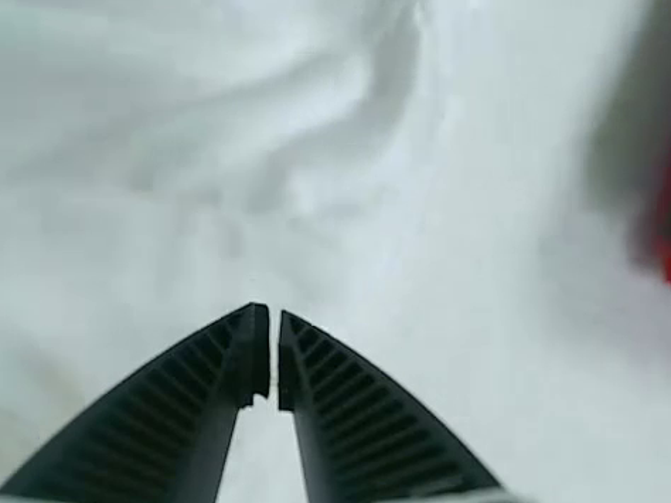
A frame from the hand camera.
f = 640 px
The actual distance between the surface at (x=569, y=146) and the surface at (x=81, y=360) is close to 144 mm.
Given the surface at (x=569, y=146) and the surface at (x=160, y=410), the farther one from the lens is the surface at (x=569, y=146).
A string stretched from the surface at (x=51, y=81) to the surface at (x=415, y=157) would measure 97 mm.
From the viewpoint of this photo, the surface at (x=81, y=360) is 165 mm away.
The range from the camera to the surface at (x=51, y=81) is 158 mm.
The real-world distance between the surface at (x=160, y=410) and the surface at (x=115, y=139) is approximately 88 mm.
